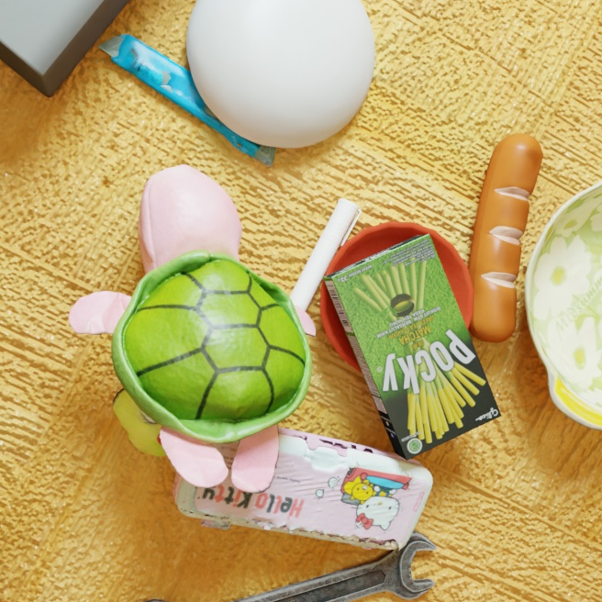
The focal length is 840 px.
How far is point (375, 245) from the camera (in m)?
0.642
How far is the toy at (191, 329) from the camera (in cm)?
58.6
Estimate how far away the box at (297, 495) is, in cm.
63.2
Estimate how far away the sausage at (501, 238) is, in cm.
66.3
